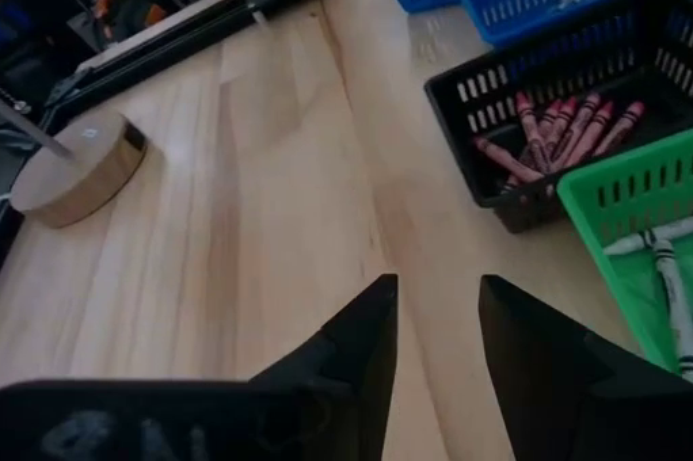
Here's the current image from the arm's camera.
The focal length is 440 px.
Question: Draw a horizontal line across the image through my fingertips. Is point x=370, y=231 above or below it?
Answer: Above.

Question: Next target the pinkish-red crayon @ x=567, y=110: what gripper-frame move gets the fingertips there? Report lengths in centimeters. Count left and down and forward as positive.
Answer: [-9, -3, +19]

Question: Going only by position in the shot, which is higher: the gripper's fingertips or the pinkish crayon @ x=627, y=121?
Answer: The pinkish crayon @ x=627, y=121.

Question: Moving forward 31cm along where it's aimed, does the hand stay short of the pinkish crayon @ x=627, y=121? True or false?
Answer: False.

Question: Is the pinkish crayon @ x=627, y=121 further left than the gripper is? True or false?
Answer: False.

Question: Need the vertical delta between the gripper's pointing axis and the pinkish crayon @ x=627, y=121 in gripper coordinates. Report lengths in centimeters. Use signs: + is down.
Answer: -2

